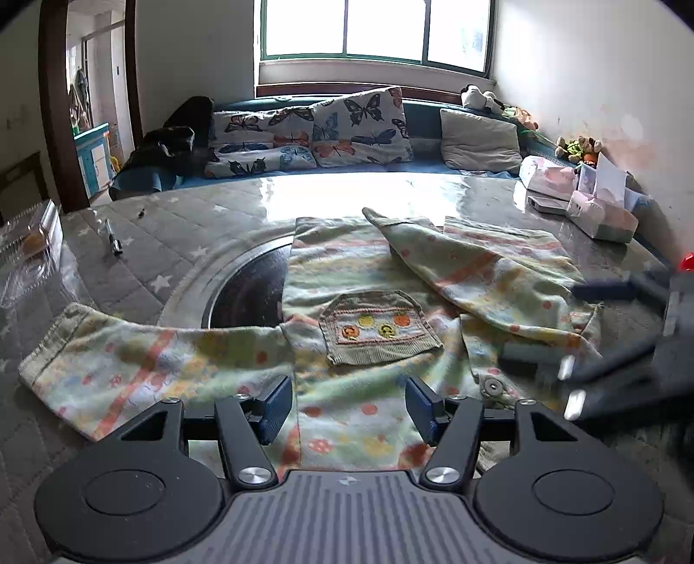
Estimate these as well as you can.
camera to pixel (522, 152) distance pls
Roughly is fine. 1940 mm.
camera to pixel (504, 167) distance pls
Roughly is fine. 1761 mm.
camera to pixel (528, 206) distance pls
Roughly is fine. 495 mm.
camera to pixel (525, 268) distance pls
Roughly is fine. 281 mm.
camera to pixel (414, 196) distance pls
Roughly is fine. 475 mm.
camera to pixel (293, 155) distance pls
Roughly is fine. 1584 mm.
